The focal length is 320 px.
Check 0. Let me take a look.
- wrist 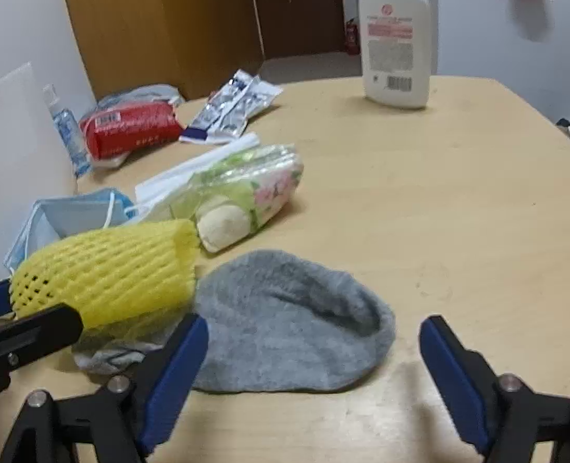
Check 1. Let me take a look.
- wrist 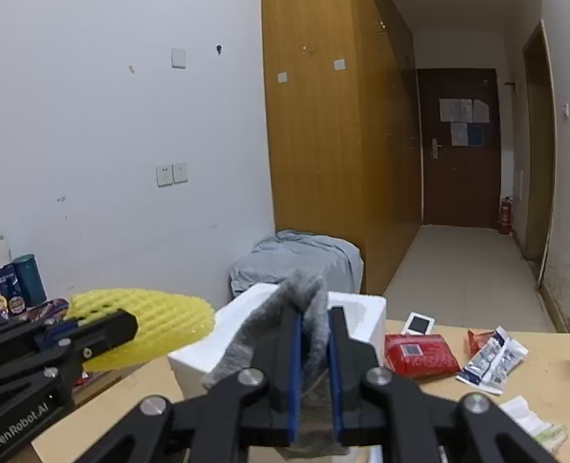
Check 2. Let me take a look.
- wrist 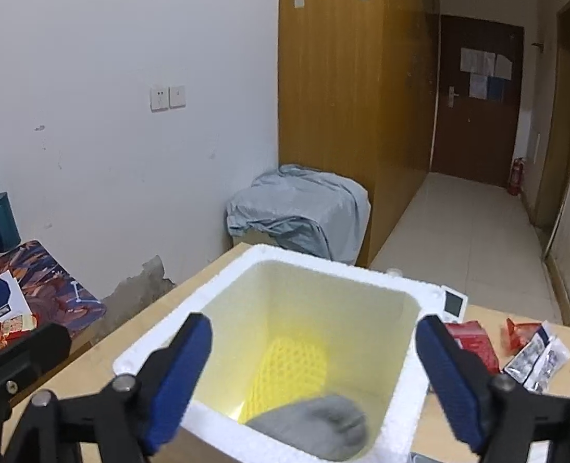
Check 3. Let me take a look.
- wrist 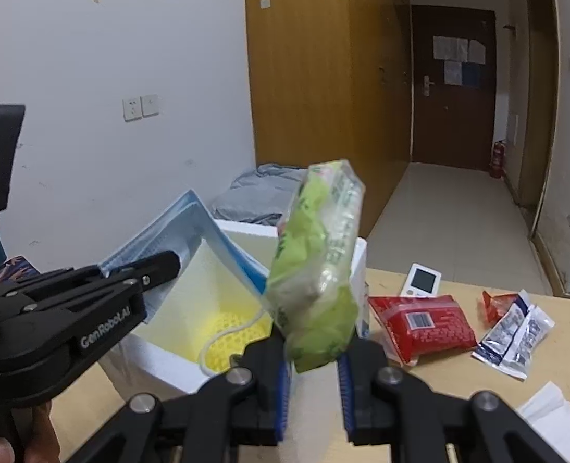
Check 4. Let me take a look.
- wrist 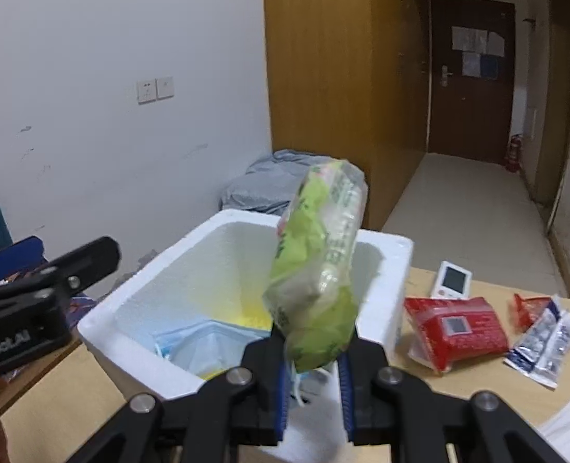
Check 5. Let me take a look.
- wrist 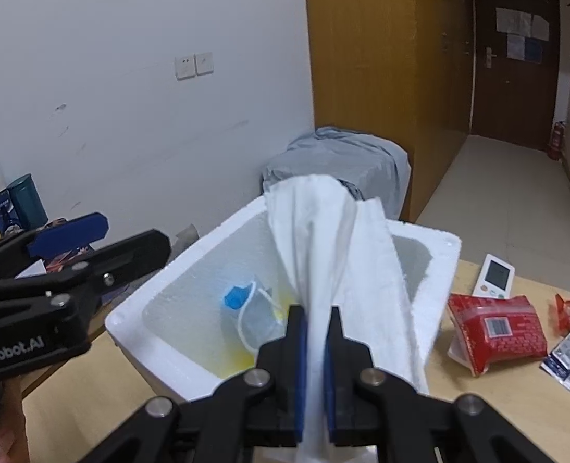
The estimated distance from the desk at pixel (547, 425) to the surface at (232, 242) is 34.7 centimeters.
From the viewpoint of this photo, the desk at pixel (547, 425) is 18.5 centimeters away.
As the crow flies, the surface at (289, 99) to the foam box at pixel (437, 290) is 154.1 centimeters.
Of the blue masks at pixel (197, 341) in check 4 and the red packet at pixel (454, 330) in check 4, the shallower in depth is the blue masks.
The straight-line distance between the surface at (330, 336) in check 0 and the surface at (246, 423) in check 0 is 5.6 centimeters.
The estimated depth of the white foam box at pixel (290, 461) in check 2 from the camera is 11.8 centimeters.
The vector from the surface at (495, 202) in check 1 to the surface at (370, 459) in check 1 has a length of 405.9 centimeters.
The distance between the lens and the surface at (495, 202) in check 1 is 336.7 centimeters.
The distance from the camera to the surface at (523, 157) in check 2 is 296.7 centimeters.
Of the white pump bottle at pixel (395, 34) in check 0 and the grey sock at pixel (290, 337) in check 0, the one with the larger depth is the white pump bottle.
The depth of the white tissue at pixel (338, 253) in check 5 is 12.7 centimeters.
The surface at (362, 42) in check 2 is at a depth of 133.0 centimeters.
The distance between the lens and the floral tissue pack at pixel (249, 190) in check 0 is 19.4 centimeters.
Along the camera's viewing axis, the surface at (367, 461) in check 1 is 28.8 centimeters out.
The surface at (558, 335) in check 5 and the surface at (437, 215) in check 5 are 178.1 centimeters apart.
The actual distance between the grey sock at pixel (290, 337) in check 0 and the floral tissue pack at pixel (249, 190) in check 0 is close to 9.2 centimeters.
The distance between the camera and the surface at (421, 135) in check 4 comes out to 302.3 centimeters.
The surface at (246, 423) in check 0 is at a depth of 12.3 centimeters.
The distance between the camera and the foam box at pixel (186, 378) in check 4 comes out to 13.6 centimeters.
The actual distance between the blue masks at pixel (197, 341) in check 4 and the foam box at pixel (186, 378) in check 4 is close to 9.8 centimeters.
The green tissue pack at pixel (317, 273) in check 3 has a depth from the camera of 9.1 centimeters.
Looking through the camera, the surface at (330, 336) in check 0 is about 14.1 centimeters away.
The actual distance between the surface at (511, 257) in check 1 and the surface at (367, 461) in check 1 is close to 308.0 centimeters.
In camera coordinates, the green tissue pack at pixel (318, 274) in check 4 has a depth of 9.1 centimeters.
